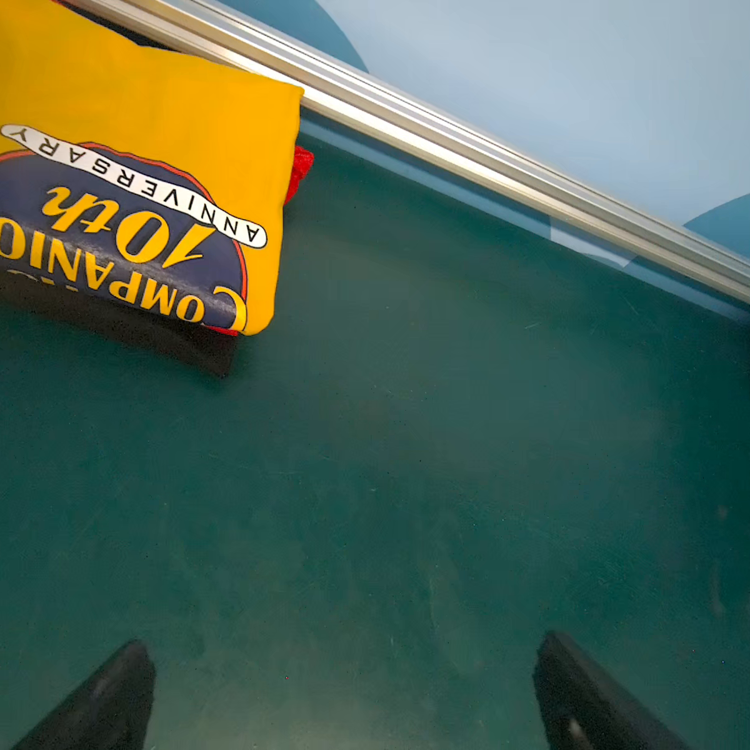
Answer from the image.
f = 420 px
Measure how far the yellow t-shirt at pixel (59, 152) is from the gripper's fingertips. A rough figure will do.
30 cm.

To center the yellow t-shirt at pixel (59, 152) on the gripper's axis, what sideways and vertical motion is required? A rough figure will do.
Left by 16 cm and up by 10 cm.

